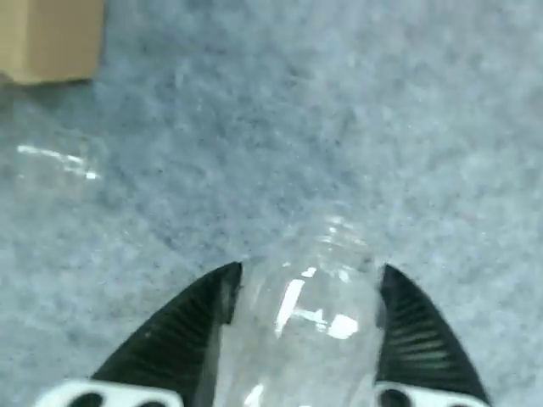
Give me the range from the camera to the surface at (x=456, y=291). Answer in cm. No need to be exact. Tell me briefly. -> The surface at (x=456, y=291) is at a depth of 14 centimetres.
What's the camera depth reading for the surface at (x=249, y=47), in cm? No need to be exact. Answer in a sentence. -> The z-distance from the camera to the surface at (x=249, y=47) is 11 centimetres.
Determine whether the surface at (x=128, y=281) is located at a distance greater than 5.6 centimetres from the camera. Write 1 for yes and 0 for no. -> 1
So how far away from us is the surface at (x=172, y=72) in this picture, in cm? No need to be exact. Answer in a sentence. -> Looking through the camera, the surface at (x=172, y=72) is about 11 centimetres away.
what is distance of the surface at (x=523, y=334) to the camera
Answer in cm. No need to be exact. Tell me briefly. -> The depth of the surface at (x=523, y=334) is 15 centimetres.
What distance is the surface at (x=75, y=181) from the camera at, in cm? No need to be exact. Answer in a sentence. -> In camera coordinates, the surface at (x=75, y=181) has a depth of 12 centimetres.
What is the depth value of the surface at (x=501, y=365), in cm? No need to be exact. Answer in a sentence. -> The photo places the surface at (x=501, y=365) at a depth of 16 centimetres.
